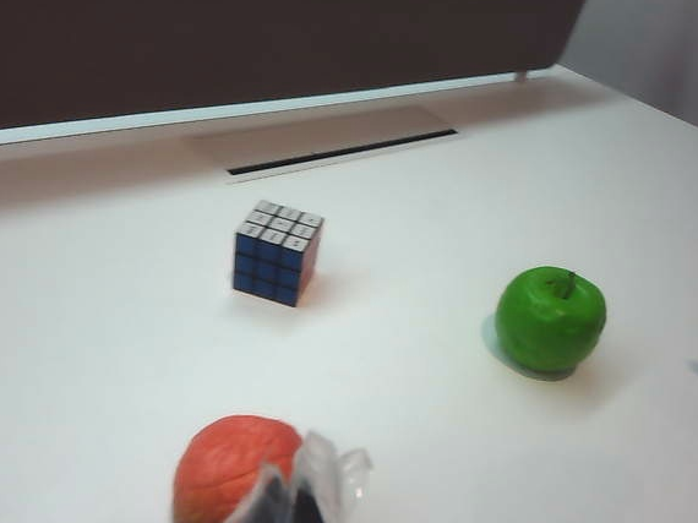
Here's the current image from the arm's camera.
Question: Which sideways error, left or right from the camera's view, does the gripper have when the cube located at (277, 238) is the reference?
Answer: Right.

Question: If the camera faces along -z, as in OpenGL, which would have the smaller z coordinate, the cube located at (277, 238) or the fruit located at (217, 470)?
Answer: The cube.

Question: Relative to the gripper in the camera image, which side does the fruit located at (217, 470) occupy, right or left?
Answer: Left.

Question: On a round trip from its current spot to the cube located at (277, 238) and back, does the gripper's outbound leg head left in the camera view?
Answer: Yes.

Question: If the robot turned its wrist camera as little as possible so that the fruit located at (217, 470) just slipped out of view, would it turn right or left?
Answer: Right.

